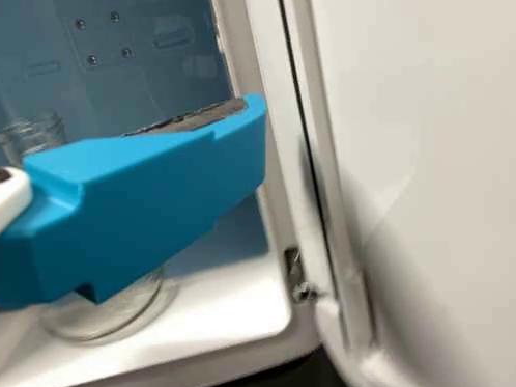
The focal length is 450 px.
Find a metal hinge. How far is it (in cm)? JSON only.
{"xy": [304, 293], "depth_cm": 23.5}
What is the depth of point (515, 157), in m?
0.111
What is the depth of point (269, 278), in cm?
30.0
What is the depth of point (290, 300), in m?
0.247
